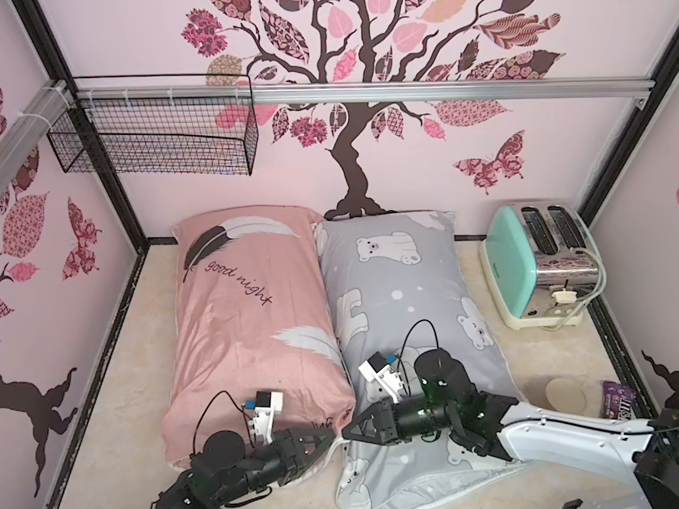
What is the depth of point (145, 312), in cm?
109.2
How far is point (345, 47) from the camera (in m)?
0.903
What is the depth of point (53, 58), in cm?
86.2
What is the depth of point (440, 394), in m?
0.661
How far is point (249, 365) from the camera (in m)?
0.839
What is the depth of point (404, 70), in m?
0.944
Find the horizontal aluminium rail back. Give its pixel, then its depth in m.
(173, 91), 0.927 m
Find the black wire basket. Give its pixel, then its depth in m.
(162, 128), 0.978 m
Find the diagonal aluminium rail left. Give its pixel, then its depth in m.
(50, 104), 0.846 m
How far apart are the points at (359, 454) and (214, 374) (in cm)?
29.9
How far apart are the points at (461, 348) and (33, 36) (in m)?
0.971
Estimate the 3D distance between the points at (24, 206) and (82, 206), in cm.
17.4
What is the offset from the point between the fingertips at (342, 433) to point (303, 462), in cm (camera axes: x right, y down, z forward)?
-5.9, 2.7, -5.6
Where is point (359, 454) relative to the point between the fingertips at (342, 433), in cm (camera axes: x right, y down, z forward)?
3.1, 6.2, 6.9
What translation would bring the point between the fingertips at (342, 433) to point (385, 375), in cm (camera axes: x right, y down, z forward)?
7.2, -9.4, 0.3
